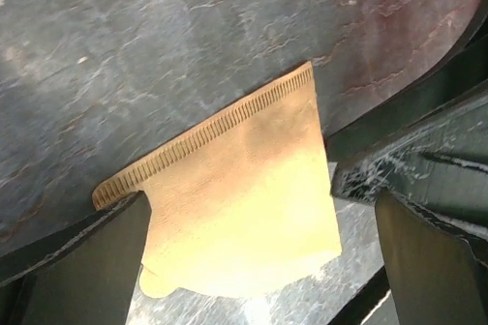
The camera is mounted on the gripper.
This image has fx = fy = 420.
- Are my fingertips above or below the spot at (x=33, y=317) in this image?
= above
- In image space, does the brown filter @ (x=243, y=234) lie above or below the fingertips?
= below
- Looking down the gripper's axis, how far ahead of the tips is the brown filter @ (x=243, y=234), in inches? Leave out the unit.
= 0.5
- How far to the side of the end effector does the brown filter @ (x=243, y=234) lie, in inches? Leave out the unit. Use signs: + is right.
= -0.3
